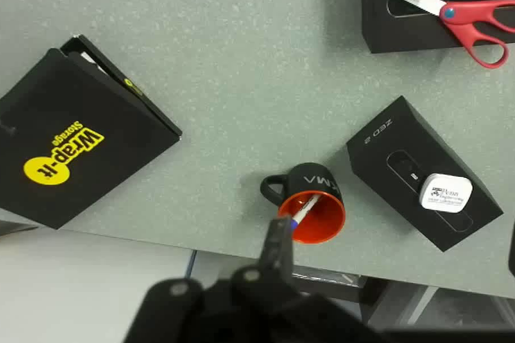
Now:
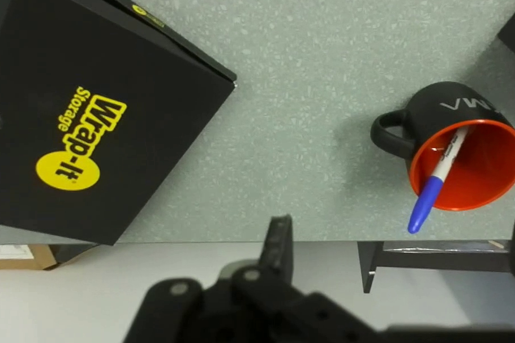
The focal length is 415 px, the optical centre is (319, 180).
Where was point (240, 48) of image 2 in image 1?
[188, 117]
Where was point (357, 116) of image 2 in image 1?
[257, 172]
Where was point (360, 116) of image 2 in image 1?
[258, 172]
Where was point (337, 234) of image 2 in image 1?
[231, 250]
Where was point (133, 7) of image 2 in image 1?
[125, 80]
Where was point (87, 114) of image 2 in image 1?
[75, 138]
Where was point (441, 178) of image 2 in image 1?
[297, 221]
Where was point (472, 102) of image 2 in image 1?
[321, 180]
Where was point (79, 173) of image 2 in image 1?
[54, 174]
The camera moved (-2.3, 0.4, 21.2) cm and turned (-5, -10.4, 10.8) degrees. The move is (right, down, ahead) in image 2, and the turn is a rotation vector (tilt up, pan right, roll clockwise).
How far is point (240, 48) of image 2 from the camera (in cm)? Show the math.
Match in image 1: (188, 117)
Lens distortion: small
Without the rotation = (188, 117) rotated by (5, 10.4, -10.8) degrees = (253, 101)
Shift in y = 101 - 48 = 53 px
Pixels from centre = 101 - 180 = -79 px
Depth = (focal length * move down - pixels from centre * move ahead) / shift = (415 * 0.4 - (-79) * 21.2) / 53 = (166 - (-1674.8)) / 53 = 1840.8 / 53 = 34.7 cm
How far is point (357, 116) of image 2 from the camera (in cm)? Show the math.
Match in image 1: (257, 172)
Lens distortion: small
Without the rotation = (257, 172) rotated by (5, 10.4, -10.8) degrees = (328, 141)
Shift in x = 328 - 357 = -29 px
Pixels from centre = 328 - 319 = 9 px
Depth = (focal length * move right - pixels from centre * move ahead) / shift = (415 * (-2.3) - 9 * 21.2) / (-29) = (-954.5 - 190.8) / (-29) = -1145.3 / (-29) = 39.5 cm
